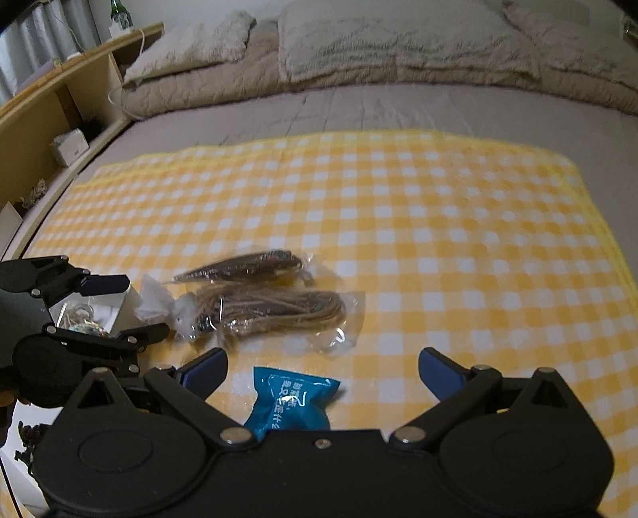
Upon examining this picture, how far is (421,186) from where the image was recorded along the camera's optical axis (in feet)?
1.130

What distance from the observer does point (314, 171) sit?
1.290 feet

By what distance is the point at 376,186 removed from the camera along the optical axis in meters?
0.354

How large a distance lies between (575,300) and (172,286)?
1.426ft

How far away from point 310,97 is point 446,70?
35.1cm

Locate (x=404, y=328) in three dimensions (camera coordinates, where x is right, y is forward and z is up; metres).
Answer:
(0.064, 0.237, -0.043)

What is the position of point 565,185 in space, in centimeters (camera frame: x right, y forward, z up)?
(35.4, 31.8, 13.6)

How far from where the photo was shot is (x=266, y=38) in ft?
2.108

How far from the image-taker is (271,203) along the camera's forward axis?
0.366 metres

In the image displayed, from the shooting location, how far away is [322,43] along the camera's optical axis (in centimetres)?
56.9

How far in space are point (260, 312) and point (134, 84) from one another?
0.915 meters

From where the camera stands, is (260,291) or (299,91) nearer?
(260,291)

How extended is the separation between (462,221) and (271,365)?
0.247m

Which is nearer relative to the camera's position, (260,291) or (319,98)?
(260,291)

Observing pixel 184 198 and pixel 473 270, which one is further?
pixel 184 198

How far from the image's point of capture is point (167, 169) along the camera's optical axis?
468 mm

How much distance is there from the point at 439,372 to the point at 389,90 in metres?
0.665

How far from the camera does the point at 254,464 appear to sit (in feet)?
0.156

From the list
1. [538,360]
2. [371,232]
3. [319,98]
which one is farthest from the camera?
[319,98]

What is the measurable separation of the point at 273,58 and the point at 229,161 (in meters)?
0.417

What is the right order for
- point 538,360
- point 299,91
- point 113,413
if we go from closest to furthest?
point 113,413
point 538,360
point 299,91

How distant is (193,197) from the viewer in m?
0.407

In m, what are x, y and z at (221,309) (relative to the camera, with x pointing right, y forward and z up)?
(-0.088, 0.236, -0.028)
